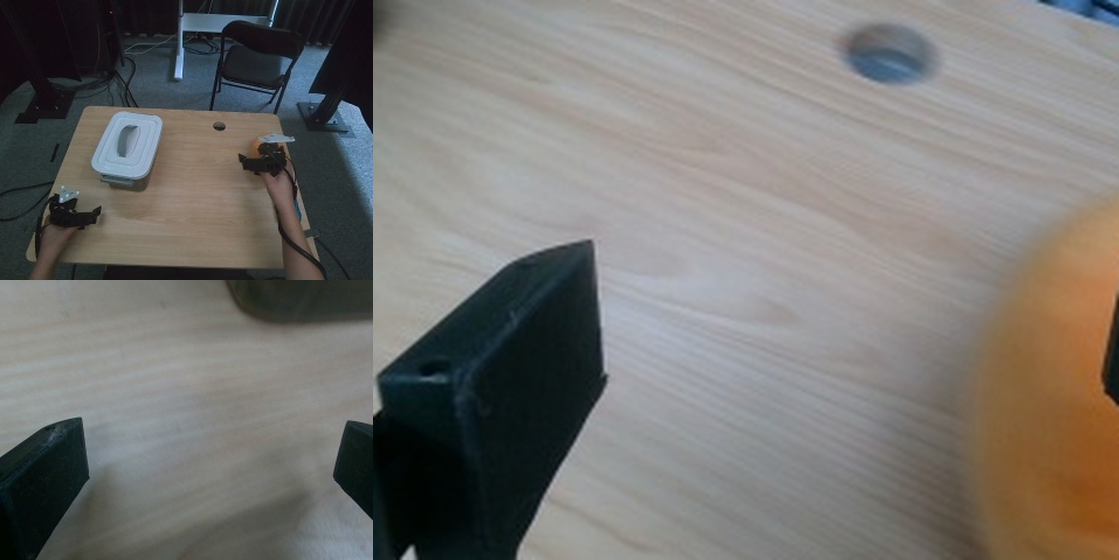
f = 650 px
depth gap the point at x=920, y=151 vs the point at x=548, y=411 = 21.5 cm
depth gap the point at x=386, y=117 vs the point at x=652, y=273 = 4.6 cm
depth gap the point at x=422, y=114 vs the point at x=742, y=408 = 7.7 cm
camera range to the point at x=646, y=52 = 33.4 cm
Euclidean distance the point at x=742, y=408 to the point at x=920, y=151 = 14.8 cm
